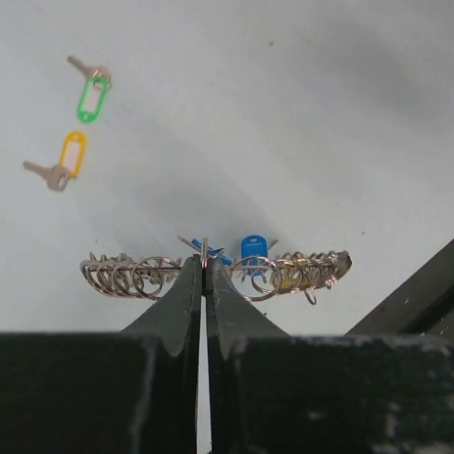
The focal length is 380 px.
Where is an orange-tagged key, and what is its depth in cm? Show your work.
Pixel: (75, 142)
Edges: (68, 170), (77, 131)
Apparent size = sqrt((77 - 68)**2 + (170 - 131)**2) = 40 px
Actual size ~ 4.0 cm
Depth = focal length * actual size / apparent size = 380 * 4.0 / 40 = 38.0 cm
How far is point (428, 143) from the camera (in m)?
0.35
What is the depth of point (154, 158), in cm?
37.5
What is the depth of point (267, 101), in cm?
36.7
